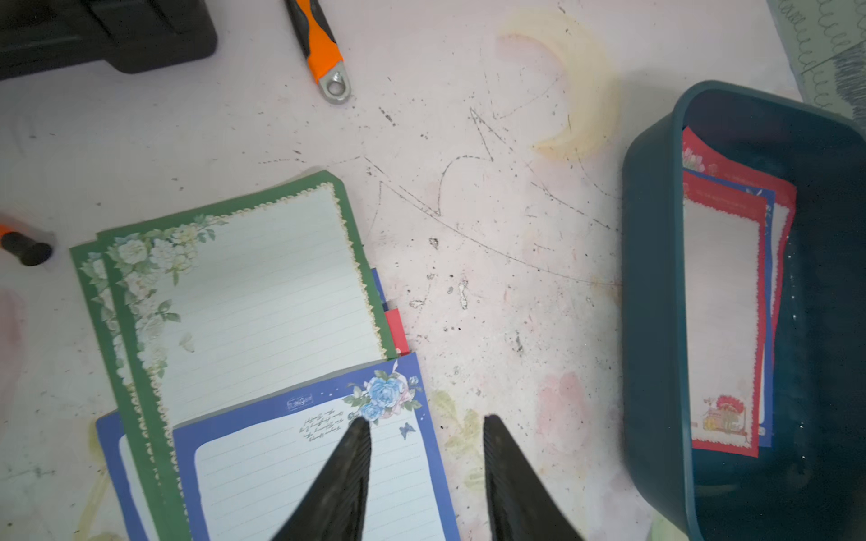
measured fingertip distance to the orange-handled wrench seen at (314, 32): 27.9 cm
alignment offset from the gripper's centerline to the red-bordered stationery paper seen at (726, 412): 28.7 cm right; 16.3 cm down
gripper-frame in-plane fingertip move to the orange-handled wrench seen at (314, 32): 8.9 cm left; 13.2 cm up
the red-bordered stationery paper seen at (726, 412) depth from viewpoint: 29.1 cm
